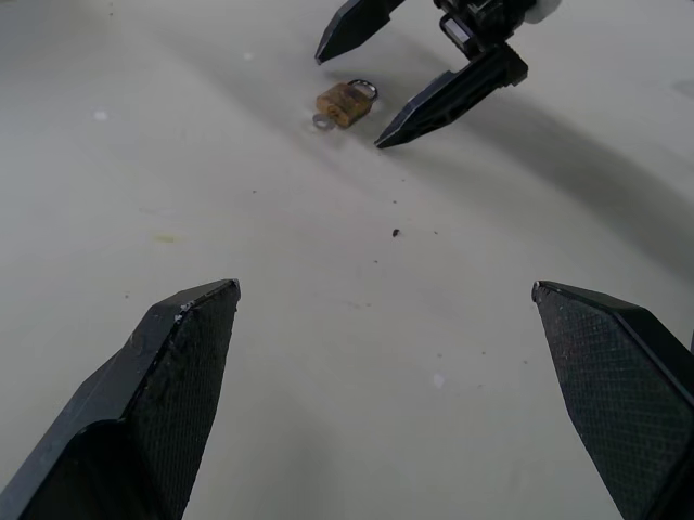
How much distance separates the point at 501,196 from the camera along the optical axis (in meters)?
0.232

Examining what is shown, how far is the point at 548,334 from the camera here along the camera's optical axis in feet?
0.315

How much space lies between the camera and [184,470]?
0.230ft

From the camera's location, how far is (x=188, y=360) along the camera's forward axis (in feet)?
0.237

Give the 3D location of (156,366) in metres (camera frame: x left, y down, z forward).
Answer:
(0.028, 0.016, 0.063)

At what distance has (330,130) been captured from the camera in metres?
0.228

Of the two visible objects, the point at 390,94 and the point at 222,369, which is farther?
the point at 390,94

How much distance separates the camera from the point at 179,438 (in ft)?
0.225

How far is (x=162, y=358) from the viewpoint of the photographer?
0.212 feet

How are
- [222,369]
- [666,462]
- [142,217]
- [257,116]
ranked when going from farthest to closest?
[257,116] → [142,217] → [222,369] → [666,462]

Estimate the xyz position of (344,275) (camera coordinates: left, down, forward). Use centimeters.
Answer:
(0.1, 0.6, 17.8)

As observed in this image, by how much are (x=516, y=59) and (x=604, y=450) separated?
0.205 meters

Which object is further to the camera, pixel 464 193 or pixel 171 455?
pixel 464 193

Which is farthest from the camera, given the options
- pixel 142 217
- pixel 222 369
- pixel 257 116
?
pixel 257 116

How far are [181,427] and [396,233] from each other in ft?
0.485

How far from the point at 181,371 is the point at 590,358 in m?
0.073

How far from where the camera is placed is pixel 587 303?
8.0 cm

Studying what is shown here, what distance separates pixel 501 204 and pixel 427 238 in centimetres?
5.5

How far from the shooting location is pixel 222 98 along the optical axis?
8.67 inches

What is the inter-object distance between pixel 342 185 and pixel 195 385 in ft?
0.488

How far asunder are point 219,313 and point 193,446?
2.6 centimetres

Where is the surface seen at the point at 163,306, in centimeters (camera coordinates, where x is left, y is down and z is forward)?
(3.3, 0.8, 7.6)

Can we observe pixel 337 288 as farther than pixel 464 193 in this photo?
No
